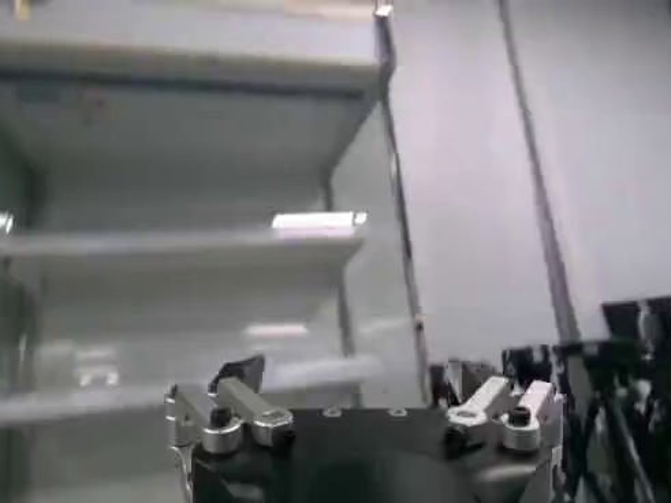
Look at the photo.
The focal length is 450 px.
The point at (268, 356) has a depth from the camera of 138.9 cm.
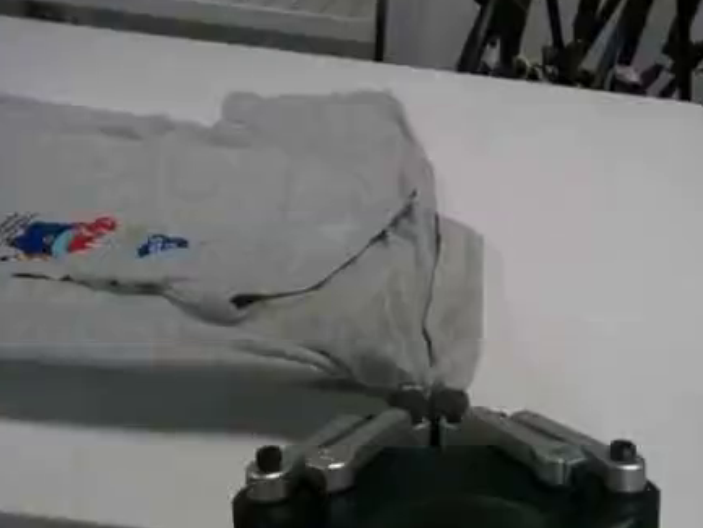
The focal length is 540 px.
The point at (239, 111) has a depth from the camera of 55.8 cm.
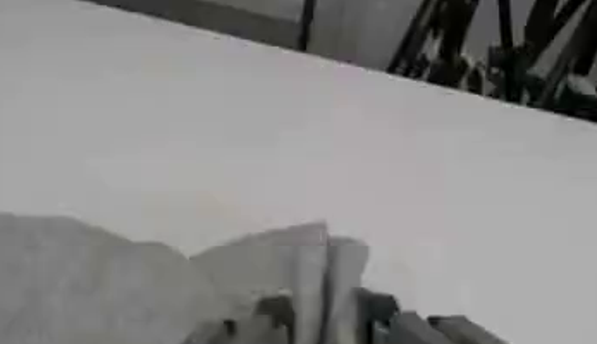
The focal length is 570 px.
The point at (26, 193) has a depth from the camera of 35.9 cm.
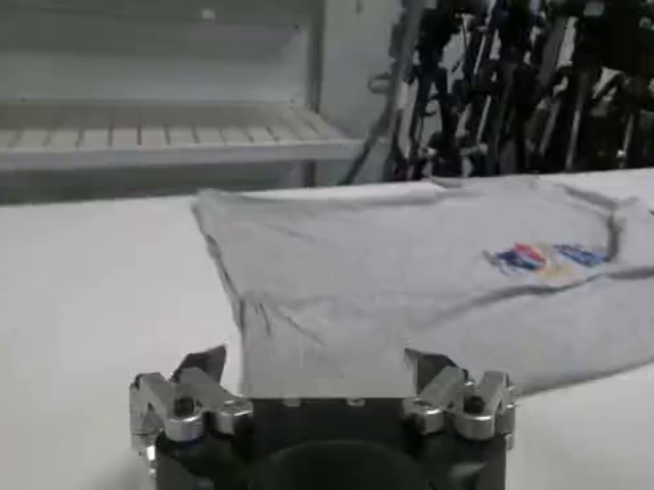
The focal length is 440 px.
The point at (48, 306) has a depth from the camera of 31.2 cm.
